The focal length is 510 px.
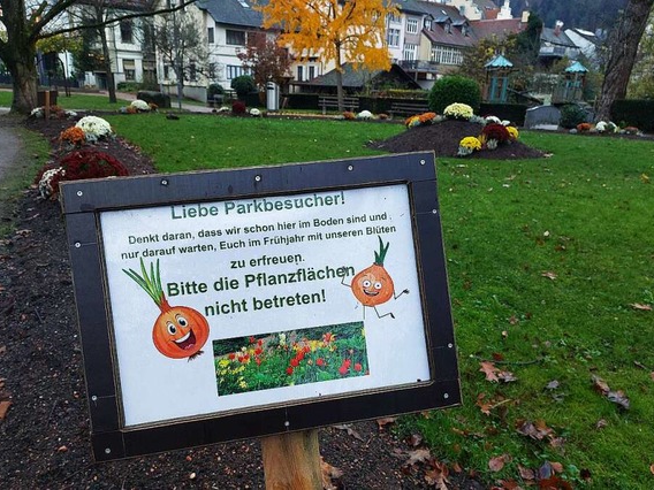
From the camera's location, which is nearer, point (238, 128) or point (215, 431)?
point (215, 431)

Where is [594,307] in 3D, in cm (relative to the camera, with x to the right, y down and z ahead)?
(264, 62, 505)

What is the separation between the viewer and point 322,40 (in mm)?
27905

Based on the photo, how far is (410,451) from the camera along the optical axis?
318 centimetres

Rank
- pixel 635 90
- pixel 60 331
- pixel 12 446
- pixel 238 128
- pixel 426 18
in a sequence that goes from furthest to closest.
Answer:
pixel 426 18, pixel 635 90, pixel 238 128, pixel 60 331, pixel 12 446

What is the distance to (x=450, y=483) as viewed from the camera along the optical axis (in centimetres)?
294

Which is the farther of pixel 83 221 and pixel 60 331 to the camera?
pixel 60 331

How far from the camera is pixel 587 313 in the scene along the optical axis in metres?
4.93

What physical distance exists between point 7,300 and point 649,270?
22.2 feet

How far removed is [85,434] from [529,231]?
6113mm

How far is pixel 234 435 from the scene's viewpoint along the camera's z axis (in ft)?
5.87

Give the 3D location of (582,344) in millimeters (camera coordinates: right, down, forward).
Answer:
(2185, 853, 4393)

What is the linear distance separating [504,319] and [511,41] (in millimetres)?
52305

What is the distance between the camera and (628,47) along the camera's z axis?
70.4 ft

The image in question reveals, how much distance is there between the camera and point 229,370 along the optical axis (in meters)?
1.80

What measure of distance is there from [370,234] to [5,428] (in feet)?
8.45

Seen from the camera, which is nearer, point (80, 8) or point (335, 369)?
point (335, 369)

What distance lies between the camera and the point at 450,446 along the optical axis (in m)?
3.20

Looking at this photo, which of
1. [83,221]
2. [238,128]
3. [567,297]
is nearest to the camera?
[83,221]

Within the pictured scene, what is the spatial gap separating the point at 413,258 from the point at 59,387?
271 centimetres

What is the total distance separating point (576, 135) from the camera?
20.1 meters

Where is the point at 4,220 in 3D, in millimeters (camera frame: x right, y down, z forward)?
(-4408, -338, 6961)

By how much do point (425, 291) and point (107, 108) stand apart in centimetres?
2743
